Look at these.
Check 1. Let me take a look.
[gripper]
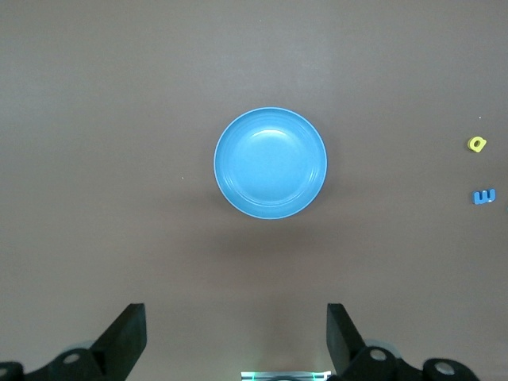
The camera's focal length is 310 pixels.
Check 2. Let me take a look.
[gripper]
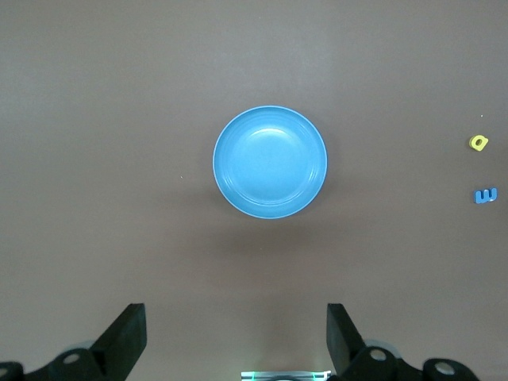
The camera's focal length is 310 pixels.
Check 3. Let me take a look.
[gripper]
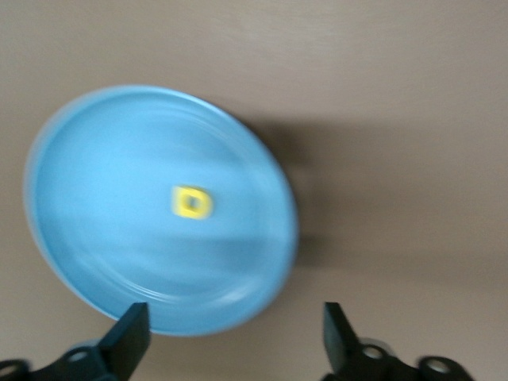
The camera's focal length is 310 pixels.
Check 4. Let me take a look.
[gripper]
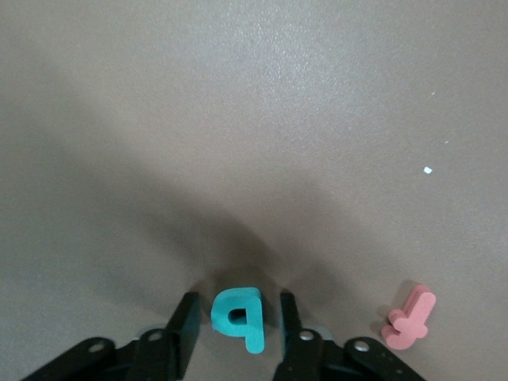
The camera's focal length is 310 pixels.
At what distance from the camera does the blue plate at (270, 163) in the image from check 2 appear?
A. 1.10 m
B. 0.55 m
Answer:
B
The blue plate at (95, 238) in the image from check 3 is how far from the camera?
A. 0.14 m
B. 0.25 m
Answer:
B
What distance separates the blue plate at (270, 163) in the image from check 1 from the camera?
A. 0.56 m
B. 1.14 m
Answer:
A
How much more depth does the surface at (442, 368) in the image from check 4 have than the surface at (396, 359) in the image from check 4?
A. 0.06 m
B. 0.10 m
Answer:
A
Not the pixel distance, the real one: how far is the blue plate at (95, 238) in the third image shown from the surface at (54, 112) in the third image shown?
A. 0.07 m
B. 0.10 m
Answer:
B
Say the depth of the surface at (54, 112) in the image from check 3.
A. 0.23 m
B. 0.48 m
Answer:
A
